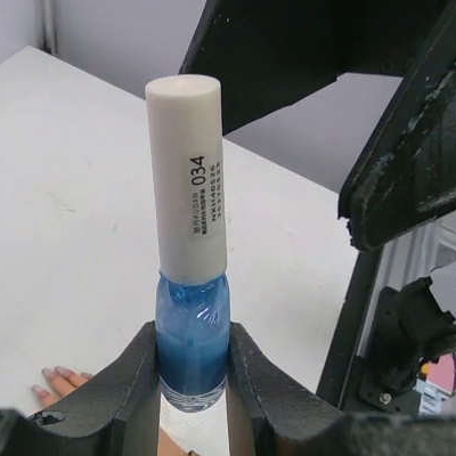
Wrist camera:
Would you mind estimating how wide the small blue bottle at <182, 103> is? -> 0.6 inches
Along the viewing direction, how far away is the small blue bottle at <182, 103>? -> 3.2 inches
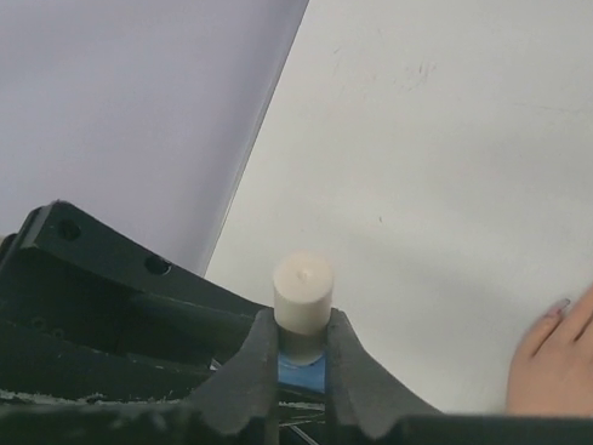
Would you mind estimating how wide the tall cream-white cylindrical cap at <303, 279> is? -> 0.6 inches
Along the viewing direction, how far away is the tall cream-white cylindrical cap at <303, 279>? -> 4.6 inches
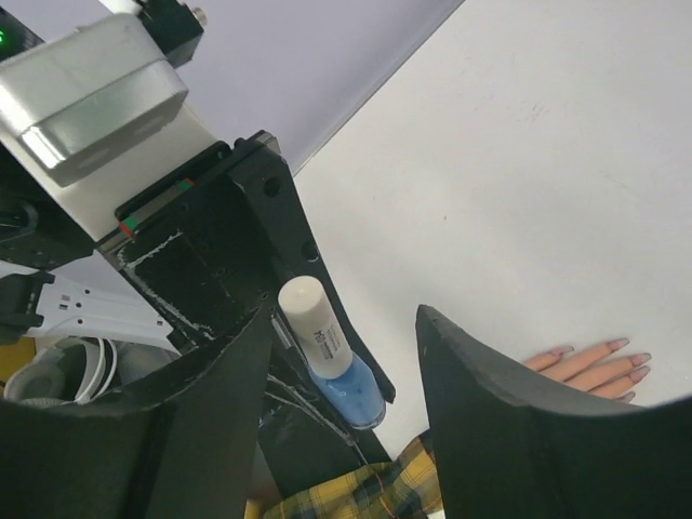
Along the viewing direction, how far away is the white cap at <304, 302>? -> 5.3 inches
